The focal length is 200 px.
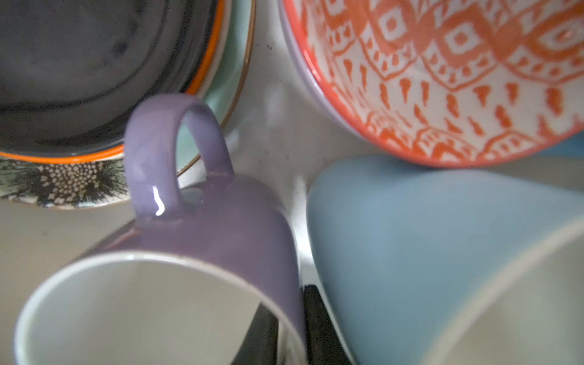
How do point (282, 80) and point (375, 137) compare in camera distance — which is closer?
point (375, 137)

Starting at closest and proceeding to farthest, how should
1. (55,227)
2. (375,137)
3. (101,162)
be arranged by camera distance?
1. (375,137)
2. (101,162)
3. (55,227)

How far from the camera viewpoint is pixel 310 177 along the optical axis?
145 millimetres

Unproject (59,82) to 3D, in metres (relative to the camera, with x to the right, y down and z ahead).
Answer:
(-0.094, -0.037, 0.082)

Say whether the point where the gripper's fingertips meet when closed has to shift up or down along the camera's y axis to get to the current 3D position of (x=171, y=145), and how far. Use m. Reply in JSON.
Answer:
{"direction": "up", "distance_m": 0.060}

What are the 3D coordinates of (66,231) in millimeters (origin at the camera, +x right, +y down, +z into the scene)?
(-156, 32, 141)

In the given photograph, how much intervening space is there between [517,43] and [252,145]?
0.428ft

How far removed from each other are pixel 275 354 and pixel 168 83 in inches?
3.85

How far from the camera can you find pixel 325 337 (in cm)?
6.4

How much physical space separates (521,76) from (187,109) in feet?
0.394

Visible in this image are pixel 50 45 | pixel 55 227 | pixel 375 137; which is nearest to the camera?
pixel 375 137

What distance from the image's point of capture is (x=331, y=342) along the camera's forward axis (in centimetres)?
6.2

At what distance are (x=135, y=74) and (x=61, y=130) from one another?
39 mm

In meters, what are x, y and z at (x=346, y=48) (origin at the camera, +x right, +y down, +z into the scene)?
(0.023, -0.051, 0.085)

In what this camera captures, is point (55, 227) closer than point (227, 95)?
No

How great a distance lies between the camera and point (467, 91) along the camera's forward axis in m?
0.085

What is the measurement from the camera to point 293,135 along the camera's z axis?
136mm

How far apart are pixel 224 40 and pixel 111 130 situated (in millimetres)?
59

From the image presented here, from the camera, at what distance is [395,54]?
0.303 feet

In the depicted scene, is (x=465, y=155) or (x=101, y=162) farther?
(x=101, y=162)

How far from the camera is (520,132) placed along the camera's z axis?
2.68 inches

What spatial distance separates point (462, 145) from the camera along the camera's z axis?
7.0 centimetres

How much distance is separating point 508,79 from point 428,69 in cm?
2.8

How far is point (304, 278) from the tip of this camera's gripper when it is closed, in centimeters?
8.0

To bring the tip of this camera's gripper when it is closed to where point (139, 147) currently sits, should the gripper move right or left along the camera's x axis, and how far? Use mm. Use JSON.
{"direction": "left", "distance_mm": 39}

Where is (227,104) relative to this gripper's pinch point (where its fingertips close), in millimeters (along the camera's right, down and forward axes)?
(-32, -87, 12)

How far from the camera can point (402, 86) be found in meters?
0.092
